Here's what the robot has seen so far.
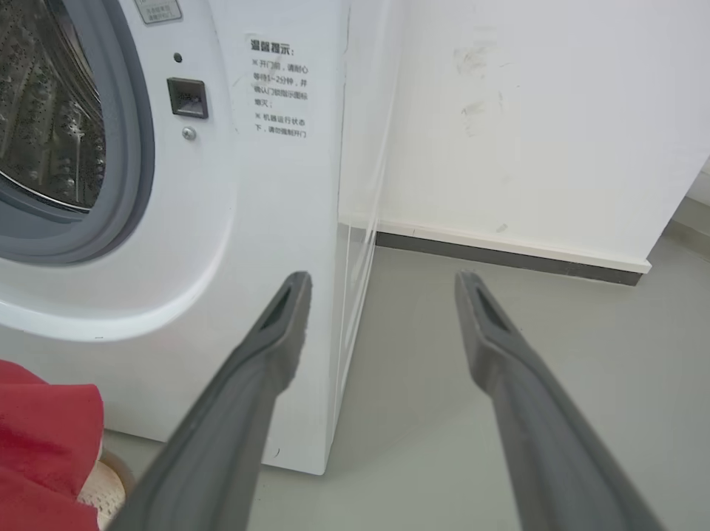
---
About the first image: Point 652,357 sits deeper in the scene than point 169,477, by 25.2 inches.
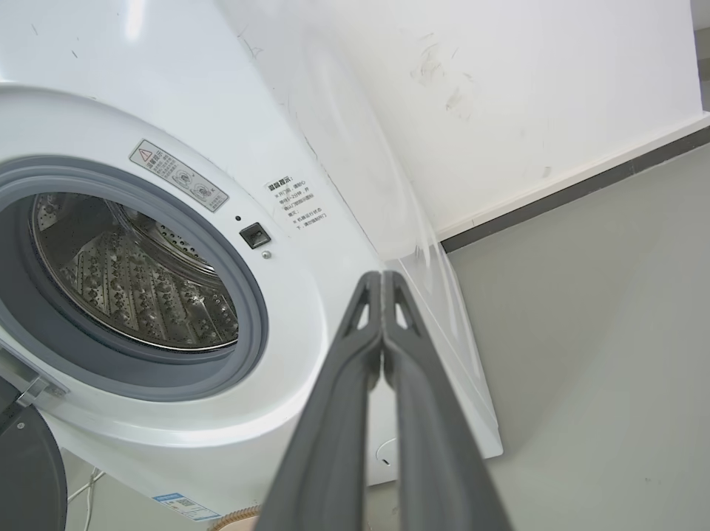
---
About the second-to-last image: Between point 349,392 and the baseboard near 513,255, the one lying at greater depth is the baseboard near 513,255.
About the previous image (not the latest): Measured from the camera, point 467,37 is 26.2 inches away.
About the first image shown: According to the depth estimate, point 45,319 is 15.4 inches from the camera.
